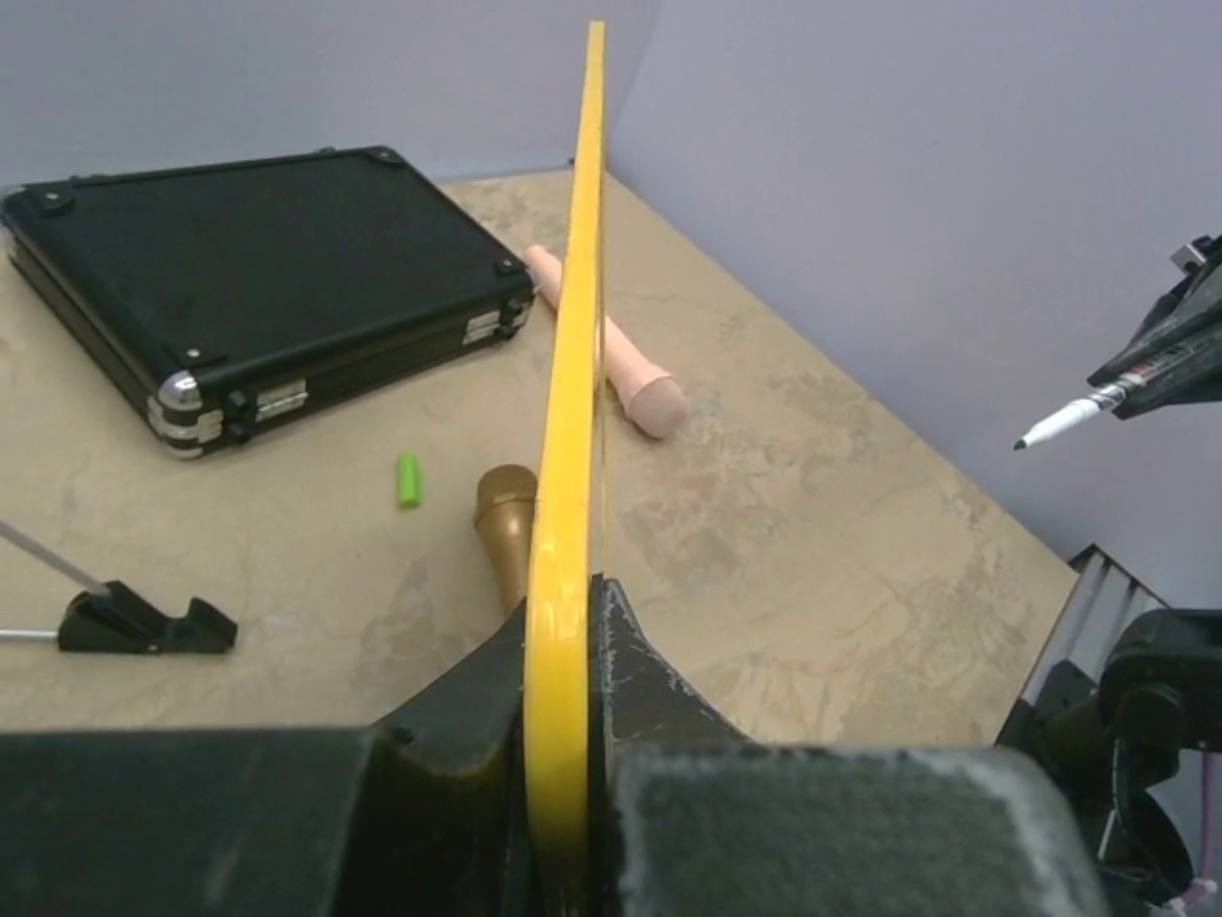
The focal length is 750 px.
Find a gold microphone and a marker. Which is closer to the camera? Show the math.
Gold microphone: pixel (506, 488), depth ≈ 46.2 cm
Marker: pixel (1110, 396), depth ≈ 29.8 cm
Depths: 29.8 < 46.2
Answer: marker
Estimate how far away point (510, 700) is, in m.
0.080
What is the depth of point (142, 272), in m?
0.446
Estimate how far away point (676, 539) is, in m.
0.549
